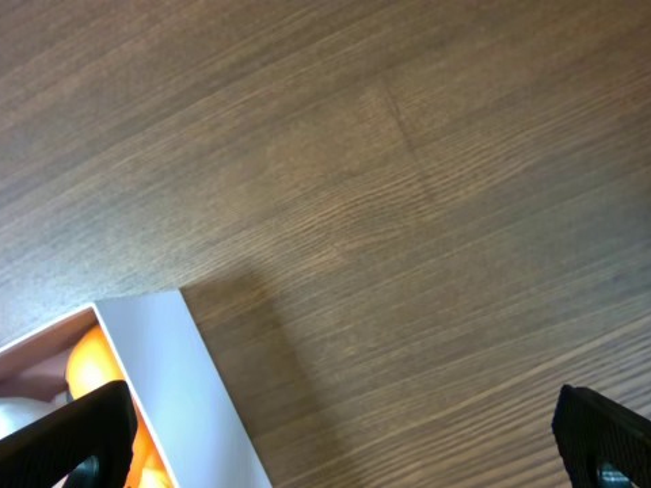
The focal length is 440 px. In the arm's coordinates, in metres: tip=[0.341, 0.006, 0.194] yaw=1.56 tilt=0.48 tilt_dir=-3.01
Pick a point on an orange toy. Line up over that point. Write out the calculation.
Orange toy: at (92, 365)
Going straight down, the gripper lands at: (379, 307)
Error right in the picture ≈ -0.165 m
Error up in the picture ≈ -0.030 m
Picture right, in the arm's axes = (cos(yaw), sin(yaw)) = (cos(1.56), sin(1.56)) = (0.011, 1.000)
Picture up, in the arm's axes = (-sin(yaw), cos(yaw)) = (-1.000, 0.011)
Move = error right × picture right + error up × picture up = -0.165 × (0.011, 1.000) + (-0.030) × (-1.000, 0.011) = (0.028, -0.165) m
New position = tip + move = (0.341, 0.006) + (0.028, -0.165) = (0.369, -0.159) m
Length of the move = √(0.028² + (-0.165)²) = 0.167 m
Lined up before the move (within 0.02 m)? 0.167 ≥ 0.02, so no
